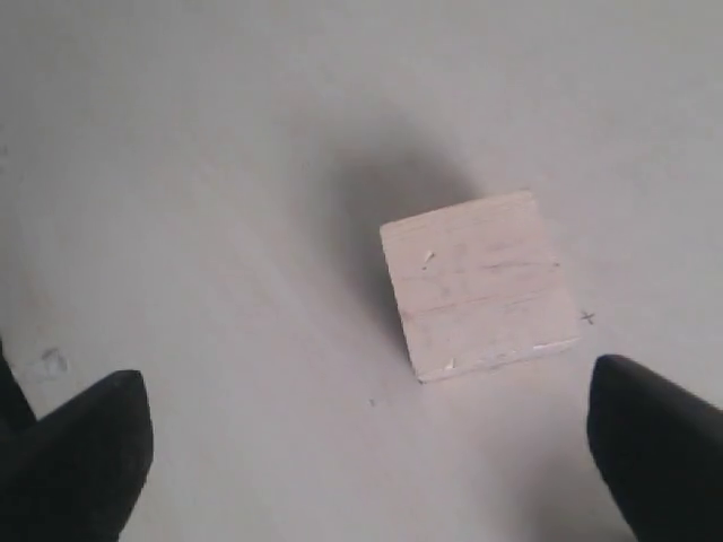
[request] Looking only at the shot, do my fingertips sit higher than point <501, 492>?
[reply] Yes.
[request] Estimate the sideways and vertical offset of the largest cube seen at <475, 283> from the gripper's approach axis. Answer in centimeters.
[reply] 5.7 cm to the right; 3.8 cm down.
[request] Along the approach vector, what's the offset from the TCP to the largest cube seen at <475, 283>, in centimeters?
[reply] 14.8 cm.
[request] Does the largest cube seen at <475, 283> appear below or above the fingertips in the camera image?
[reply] Above.
